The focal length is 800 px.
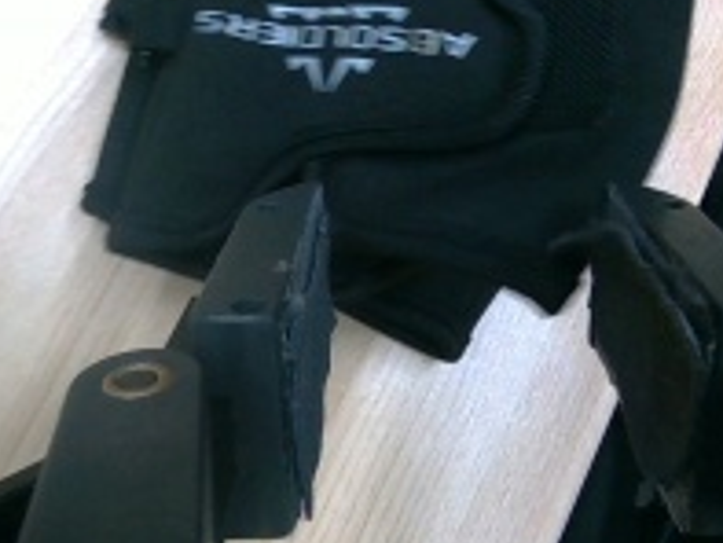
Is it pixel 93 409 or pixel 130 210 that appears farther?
pixel 130 210

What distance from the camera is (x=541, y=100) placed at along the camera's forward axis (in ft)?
0.529

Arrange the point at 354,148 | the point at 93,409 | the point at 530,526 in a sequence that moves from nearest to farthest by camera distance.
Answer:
the point at 93,409 < the point at 354,148 < the point at 530,526

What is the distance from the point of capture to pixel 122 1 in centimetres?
16.9

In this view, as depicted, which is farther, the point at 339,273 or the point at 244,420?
the point at 339,273

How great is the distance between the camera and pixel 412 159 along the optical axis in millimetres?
156

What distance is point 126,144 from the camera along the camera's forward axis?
6.39 inches

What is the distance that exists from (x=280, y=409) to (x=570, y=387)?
4.39 inches

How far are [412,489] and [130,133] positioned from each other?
9.4 centimetres

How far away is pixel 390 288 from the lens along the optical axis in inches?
6.30

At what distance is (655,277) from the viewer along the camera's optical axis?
3.53 inches

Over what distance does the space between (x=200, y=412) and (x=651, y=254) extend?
2.15 inches

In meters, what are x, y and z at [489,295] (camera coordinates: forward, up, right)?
(0.168, -0.005, 0.027)

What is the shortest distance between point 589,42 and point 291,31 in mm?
62

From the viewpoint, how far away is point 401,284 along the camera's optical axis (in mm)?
160

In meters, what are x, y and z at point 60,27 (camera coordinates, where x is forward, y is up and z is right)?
(0.170, 0.051, -0.063)

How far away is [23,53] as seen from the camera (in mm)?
169

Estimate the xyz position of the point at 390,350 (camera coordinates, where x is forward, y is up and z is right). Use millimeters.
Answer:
(174, -17, 7)

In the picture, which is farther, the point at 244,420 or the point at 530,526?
the point at 530,526

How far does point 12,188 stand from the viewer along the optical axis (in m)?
0.166

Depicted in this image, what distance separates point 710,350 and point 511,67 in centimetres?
9.8

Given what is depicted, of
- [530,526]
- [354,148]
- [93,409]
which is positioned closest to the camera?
[93,409]

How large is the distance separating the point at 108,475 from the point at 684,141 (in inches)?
6.53
